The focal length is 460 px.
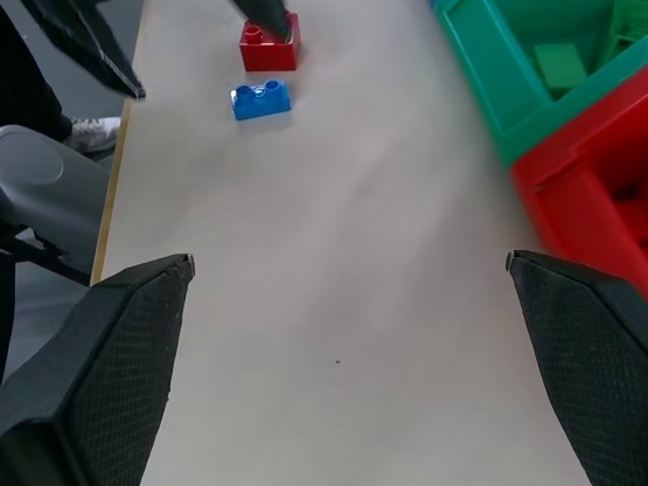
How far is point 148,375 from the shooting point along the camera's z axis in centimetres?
7.7

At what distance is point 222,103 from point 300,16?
92mm

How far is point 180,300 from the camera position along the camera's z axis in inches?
3.74

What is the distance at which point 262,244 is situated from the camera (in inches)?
8.56

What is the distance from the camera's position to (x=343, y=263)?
0.686ft

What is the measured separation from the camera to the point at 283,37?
0.233 metres

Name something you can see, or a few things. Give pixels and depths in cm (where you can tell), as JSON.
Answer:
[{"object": "red block", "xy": [270, 44]}, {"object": "blue block", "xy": [259, 101], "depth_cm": 25.1}]

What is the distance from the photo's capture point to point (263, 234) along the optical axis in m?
0.220

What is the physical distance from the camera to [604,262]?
160mm

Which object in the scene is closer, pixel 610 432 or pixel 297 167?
pixel 610 432

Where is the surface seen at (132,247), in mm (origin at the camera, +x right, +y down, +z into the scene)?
(-90, 2, 219)

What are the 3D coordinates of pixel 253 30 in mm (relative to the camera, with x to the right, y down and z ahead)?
(-41, -125, 267)

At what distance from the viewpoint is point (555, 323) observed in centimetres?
8.3

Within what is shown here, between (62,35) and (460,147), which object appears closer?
(62,35)

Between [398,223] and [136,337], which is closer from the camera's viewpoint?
[136,337]

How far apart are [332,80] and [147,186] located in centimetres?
12.2

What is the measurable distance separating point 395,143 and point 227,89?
0.106 meters

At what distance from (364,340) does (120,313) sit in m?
0.134
